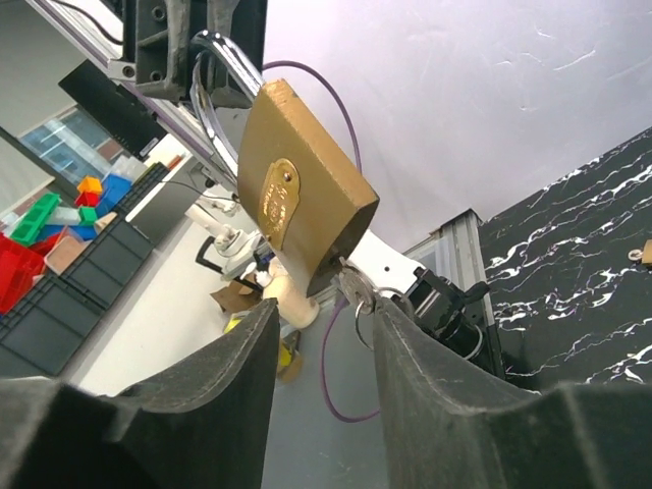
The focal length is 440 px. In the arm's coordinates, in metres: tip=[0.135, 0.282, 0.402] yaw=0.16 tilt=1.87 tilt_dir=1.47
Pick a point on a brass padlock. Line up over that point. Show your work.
Brass padlock: at (307, 196)
Spot straight below the gripper: below the picture
Offset right in the picture ≈ 0.024 m
Offset up in the picture ≈ 0.001 m
Picture right, in the arm's axes = (cos(yaw), sin(yaw)) = (cos(0.16), sin(0.16)) = (0.987, 0.159)
Picture up, in the arm's axes = (-sin(yaw), cos(yaw)) = (-0.159, 0.987)
Move = offset right * picture right + offset up * picture up = 0.024 * (0.987, 0.159) + 0.001 * (-0.159, 0.987) = (0.024, 0.005) m
New position = tip + move = (0.135, 0.282) + (0.024, 0.005) = (0.159, 0.287) m
Distance to move = sqrt(0.024^2 + 0.005^2) = 0.025 m
Lined up before the move (within 0.02 m)? 0.025 >= 0.02, so no
